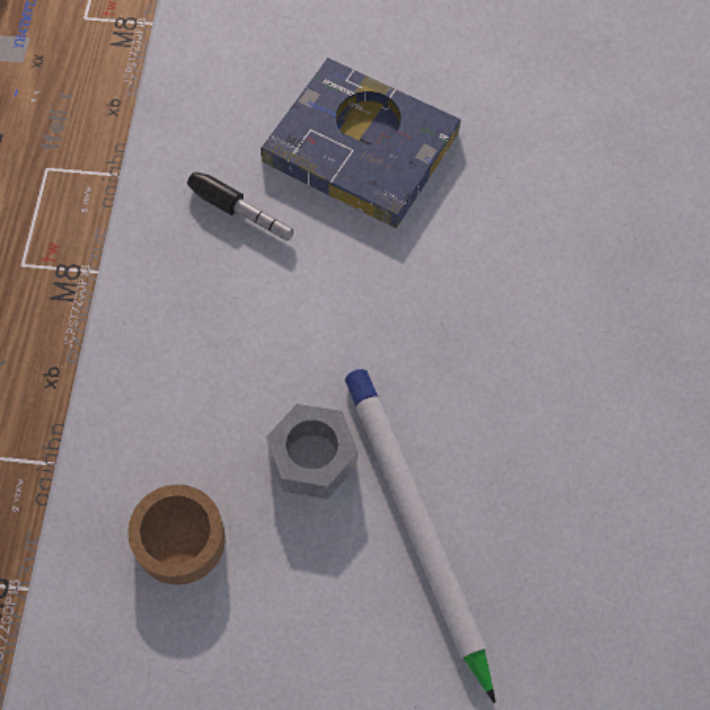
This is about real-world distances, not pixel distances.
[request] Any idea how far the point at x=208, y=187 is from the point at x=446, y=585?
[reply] 8.1 inches.
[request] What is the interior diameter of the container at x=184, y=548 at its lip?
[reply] 1.1 inches.
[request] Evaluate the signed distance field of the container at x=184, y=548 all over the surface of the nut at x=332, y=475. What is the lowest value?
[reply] 1.1 inches.
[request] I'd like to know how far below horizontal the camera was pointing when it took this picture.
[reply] 65°.
